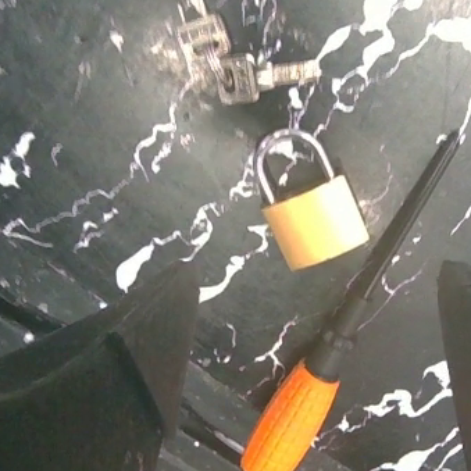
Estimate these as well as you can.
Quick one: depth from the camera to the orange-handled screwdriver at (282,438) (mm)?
Looks like 274 mm.
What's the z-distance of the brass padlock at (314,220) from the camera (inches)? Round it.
Somewhere near 10 in.
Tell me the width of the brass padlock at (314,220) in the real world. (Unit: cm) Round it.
It's about 4 cm across.
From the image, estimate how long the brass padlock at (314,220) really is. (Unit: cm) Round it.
Approximately 6 cm.
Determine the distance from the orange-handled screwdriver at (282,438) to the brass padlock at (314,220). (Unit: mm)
roughly 106 mm
